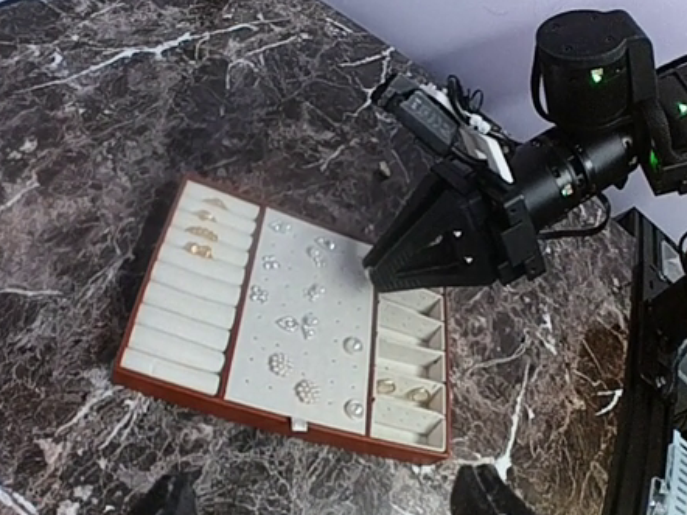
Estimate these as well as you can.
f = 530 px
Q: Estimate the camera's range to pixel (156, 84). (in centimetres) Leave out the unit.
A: 42.9
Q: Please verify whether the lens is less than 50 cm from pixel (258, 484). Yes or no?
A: yes
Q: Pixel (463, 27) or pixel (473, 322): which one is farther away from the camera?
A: pixel (463, 27)
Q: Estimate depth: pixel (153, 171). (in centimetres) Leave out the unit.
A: 37.8
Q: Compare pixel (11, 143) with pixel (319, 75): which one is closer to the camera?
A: pixel (11, 143)
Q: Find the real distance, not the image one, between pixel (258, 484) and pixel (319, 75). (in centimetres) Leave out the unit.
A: 41.0
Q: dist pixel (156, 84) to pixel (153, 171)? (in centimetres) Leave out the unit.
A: 10.3
